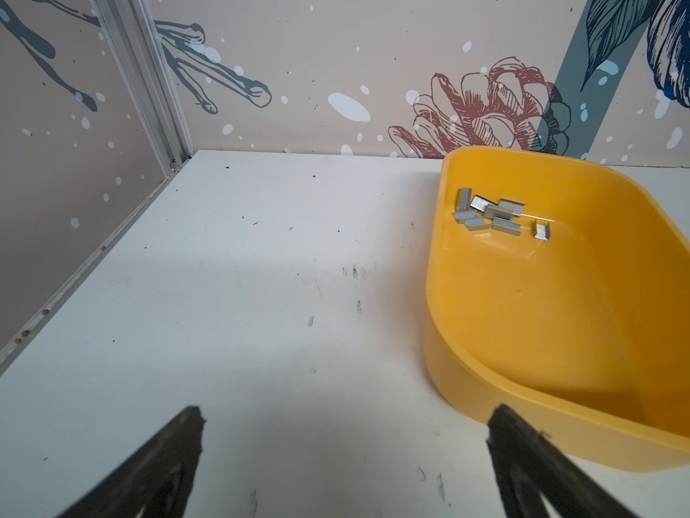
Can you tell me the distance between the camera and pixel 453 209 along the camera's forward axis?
321mm

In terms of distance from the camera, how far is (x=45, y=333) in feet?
0.715

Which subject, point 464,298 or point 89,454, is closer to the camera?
point 89,454

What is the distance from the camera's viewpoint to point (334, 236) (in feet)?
0.974

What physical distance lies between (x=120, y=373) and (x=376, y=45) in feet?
1.380

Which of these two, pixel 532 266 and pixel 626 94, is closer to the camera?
pixel 532 266

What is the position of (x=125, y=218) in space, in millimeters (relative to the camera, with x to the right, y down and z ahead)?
(-292, -51, 387)

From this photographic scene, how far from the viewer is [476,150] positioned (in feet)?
0.961

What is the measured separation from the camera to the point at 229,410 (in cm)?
18.3

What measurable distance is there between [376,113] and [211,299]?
33.3 cm

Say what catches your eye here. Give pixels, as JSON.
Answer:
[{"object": "yellow tray", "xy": [515, 403]}]

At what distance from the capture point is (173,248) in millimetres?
283

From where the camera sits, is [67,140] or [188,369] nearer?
[188,369]

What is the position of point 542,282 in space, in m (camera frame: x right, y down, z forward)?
(0.175, 0.019, 0.259)

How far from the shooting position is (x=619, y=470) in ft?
0.542

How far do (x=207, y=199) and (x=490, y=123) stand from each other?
0.405 metres

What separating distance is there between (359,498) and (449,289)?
0.157 meters

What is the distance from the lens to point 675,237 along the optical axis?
0.200 meters
